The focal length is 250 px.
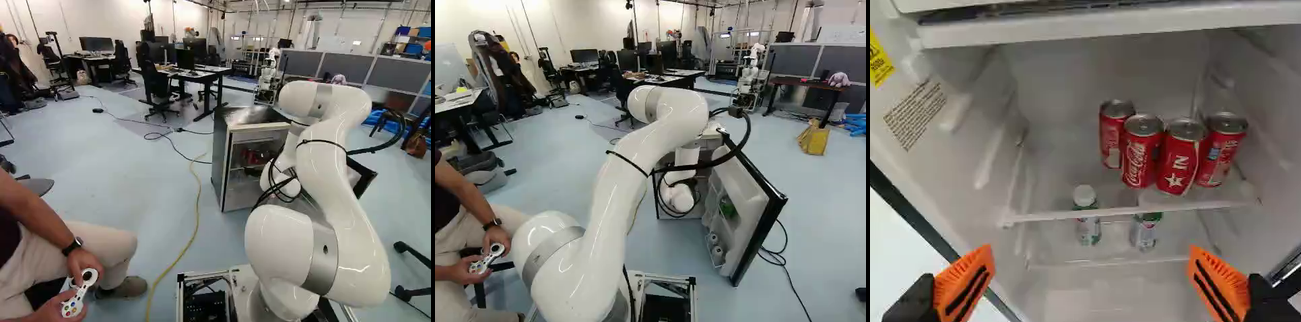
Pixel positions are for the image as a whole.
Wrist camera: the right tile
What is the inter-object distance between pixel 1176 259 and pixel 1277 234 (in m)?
0.201

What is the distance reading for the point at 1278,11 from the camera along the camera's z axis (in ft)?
0.709

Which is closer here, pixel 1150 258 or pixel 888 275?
pixel 1150 258

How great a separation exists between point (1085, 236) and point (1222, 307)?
1.268ft

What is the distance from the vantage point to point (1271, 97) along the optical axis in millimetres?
336

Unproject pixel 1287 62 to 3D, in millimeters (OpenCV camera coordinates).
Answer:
(245, -119, 311)

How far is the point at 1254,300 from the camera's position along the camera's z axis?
10.7cm

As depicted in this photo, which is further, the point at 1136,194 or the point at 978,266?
the point at 1136,194

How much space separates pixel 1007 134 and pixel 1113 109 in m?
0.188

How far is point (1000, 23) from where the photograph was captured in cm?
21.7

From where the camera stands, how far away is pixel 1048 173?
0.623 m

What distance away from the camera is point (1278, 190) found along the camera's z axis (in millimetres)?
322

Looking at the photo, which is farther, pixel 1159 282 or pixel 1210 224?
pixel 1159 282

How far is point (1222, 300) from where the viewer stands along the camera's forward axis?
0.124 meters

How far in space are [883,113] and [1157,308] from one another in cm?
65.4

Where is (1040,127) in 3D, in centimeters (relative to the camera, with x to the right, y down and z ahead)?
(-10.1, -7.3, 57.5)

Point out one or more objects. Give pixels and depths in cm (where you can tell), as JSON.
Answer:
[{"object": "small white-capped bottle", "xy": [1087, 222]}, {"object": "green-and-white can", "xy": [1145, 231], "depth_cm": 45.1}, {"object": "shelf", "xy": [1062, 216], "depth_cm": 36.4}]

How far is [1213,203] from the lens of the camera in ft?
1.202
